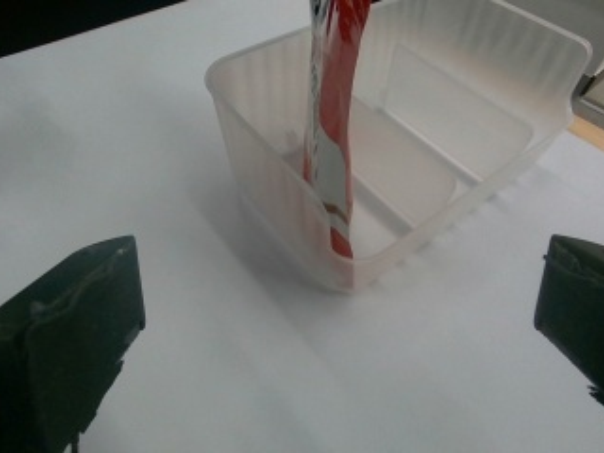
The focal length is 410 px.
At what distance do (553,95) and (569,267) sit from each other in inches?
10.91

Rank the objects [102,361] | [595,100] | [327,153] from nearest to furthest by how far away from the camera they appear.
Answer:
[102,361]
[327,153]
[595,100]

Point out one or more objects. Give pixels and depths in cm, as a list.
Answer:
- translucent plastic bin (431, 161): 23.8 cm

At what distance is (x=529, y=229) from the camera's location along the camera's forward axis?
291 mm

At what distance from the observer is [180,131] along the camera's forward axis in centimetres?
34.2

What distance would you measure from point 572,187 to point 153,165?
32.5cm

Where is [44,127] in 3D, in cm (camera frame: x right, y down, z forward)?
(-21.3, -8.2, 33.7)

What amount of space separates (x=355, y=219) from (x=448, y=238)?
65 mm

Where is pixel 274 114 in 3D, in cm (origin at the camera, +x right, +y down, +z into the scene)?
(-2.0, -8.1, 29.5)

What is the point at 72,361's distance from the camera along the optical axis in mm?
65

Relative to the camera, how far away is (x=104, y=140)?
330 millimetres

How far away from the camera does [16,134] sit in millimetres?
330

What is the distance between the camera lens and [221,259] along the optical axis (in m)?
0.268

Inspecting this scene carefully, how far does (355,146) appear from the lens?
29.4cm

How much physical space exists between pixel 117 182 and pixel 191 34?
21.0 cm

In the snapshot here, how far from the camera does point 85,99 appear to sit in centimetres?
36.0

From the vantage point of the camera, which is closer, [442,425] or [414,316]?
[442,425]

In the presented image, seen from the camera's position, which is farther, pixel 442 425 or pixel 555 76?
pixel 555 76
